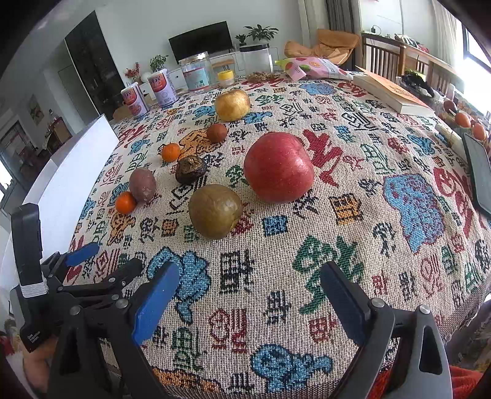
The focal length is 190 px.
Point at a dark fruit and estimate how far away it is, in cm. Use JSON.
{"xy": [215, 208], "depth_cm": 14.9}
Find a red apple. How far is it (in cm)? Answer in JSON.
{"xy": [278, 169], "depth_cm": 14.8}
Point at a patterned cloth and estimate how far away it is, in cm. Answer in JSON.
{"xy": [249, 322], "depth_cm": 13.0}
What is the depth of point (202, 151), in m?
0.275
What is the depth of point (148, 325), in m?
0.067
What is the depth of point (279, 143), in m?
0.151
